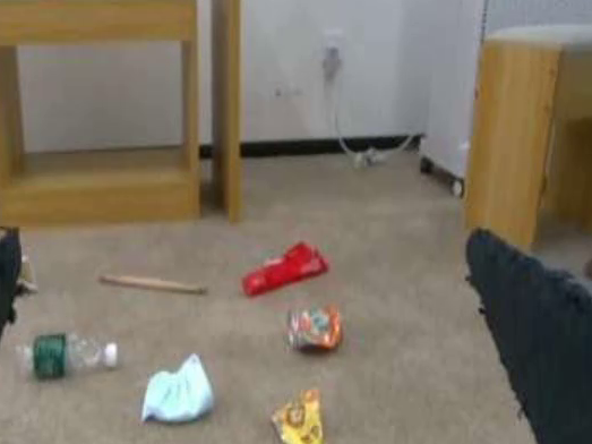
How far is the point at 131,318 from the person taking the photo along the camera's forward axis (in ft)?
3.606

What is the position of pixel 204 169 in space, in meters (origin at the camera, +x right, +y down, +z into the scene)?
(-0.352, -0.152, 2.065)

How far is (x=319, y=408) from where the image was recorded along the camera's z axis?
0.903 metres

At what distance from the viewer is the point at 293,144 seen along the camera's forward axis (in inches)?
90.91

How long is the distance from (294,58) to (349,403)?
1509 mm

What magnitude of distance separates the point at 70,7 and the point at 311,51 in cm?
107.8

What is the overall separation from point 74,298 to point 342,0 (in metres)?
1.500

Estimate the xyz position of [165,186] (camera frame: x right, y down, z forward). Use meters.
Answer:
(-0.380, -0.079, 1.558)

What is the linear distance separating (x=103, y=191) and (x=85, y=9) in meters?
0.378

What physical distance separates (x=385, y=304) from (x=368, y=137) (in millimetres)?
1236

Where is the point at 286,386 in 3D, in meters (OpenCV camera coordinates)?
(-0.018, 0.214, 0.949)

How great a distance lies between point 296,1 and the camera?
220.1 cm

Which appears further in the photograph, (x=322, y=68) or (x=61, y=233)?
(x=322, y=68)

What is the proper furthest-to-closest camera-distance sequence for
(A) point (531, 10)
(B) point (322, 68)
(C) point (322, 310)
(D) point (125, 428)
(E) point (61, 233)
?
(B) point (322, 68)
(A) point (531, 10)
(E) point (61, 233)
(C) point (322, 310)
(D) point (125, 428)

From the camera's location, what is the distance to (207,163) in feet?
6.965

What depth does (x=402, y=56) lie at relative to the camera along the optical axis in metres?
2.360

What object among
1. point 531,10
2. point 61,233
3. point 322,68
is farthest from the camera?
point 322,68

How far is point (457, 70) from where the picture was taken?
6.231ft

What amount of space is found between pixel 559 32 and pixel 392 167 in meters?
0.762

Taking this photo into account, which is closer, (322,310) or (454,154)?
(322,310)

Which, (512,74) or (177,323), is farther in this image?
(512,74)

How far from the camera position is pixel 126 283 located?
3.987 feet

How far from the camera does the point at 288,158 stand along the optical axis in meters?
2.301
